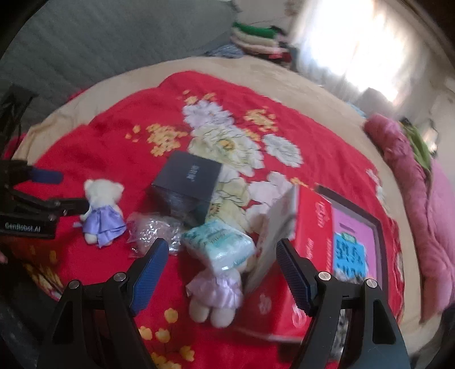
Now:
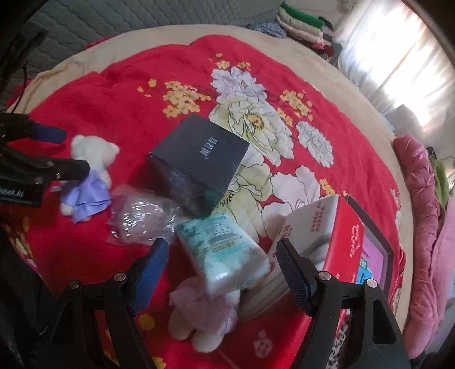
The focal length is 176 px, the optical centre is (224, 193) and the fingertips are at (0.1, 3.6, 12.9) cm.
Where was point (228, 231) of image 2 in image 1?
[219, 228]
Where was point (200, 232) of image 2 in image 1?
[199, 234]
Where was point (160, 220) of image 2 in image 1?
[167, 232]
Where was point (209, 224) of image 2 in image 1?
[205, 228]
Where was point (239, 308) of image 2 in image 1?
[243, 288]
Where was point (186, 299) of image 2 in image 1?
[198, 286]
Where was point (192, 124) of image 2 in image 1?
[176, 159]
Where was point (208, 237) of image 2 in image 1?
[206, 235]
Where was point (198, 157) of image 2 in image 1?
[187, 180]
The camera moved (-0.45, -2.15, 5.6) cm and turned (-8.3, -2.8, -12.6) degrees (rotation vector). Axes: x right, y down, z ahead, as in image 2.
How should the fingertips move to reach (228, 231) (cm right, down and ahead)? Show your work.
In image 1: (219, 228)
Lens distortion: small
Without the rotation = (219, 228) rotated by (8.3, 2.8, 12.6) degrees = (223, 201)
Shift in y = 201 - 231 = -30 px
Pixels from centre = 201 - 193 = 8 px
Depth = (focal length · move down - pixels from centre · move ahead) / shift = (176 · (-2.15) - 8 · 5.6) / (-30) = (-378.4 - 44.8) / (-30) = -423.2 / (-30) = 14.1 cm
Right of the camera = (x - centre x) · depth / focal length = (228 - 224) · 14.1 / 176 = 0.3 cm
Down from the camera = (y - centre y) · depth / focal length = (231 - 193) · 14.1 / 176 = 3.0 cm
Offset = (right, down, depth) - fingertips = (0.3, 3.0, 14.1) - (0.1, 3.6, 12.9) = (0.2, -0.6, 1.2) cm
Would the fingertips close on that exact spot? maybe
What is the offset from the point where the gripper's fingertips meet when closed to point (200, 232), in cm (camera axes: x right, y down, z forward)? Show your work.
In image 1: (199, 234)
Lens distortion: small
Without the rotation = (199, 234) rotated by (8.3, 2.8, 12.6) degrees = (203, 203)
Shift in y = 203 - 232 = -29 px
Pixels from centre = 203 - 193 = 10 px
Depth = (focal length · move down - pixels from centre · move ahead) / shift = (176 · (-2.15) - 10 · 5.6) / (-29) = (-378.4 - 56) / (-29) = -434.4 / (-29) = 15.0 cm
Right of the camera = (x - centre x) · depth / focal length = (200 - 224) · 15.0 / 176 = -2.0 cm
Down from the camera = (y - centre y) · depth / focal length = (232 - 193) · 15.0 / 176 = 3.3 cm
Offset = (right, down, depth) - fingertips = (-2.0, 3.3, 15.0) - (0.1, 3.6, 12.9) = (-2.1, -0.3, 2.1) cm
Would the fingertips close on that exact spot? no
